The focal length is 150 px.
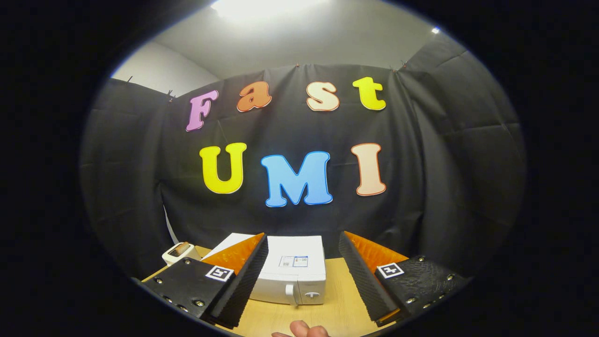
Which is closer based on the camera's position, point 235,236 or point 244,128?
point 235,236

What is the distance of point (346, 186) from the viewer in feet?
2.407

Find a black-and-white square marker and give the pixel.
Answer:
[220,273]

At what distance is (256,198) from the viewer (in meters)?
0.745

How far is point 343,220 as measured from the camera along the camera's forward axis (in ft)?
2.410

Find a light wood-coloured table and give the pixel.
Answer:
(339, 299)

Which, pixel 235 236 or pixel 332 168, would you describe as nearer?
pixel 235 236

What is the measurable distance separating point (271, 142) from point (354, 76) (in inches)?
27.72

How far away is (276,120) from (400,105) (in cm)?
73.0

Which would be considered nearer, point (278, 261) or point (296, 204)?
point (278, 261)

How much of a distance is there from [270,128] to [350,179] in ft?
1.630

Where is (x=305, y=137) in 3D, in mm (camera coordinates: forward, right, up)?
(738, 8, 211)

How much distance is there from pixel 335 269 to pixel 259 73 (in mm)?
1367

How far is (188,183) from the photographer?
0.739 meters

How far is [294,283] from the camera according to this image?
30.6cm

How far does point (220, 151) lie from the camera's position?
2.448ft

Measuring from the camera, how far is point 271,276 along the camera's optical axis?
12.72 inches

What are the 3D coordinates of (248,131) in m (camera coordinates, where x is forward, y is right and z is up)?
(0.747, -0.291, 0.260)

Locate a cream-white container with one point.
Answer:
(180,252)

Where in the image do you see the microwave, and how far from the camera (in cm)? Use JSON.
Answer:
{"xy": [292, 276], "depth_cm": 32.5}

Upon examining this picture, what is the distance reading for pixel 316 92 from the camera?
73.7 centimetres
